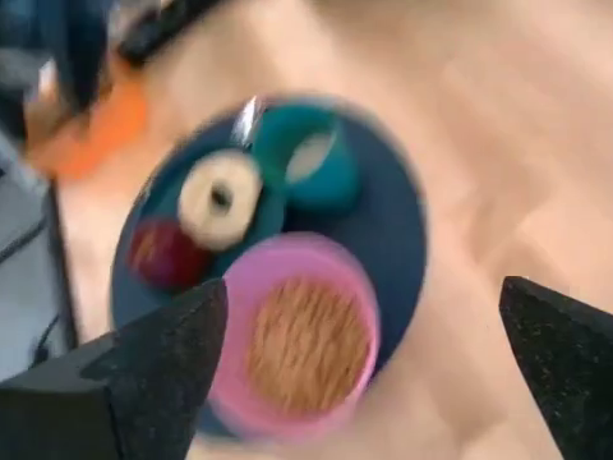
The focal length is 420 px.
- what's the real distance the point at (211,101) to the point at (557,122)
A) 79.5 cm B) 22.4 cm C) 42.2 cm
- C
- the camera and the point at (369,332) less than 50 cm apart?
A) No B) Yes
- B
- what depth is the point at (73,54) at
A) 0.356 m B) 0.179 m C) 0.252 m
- C
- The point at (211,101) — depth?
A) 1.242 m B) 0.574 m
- B
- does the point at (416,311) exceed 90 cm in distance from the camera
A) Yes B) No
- B
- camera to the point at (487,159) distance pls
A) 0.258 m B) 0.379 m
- B
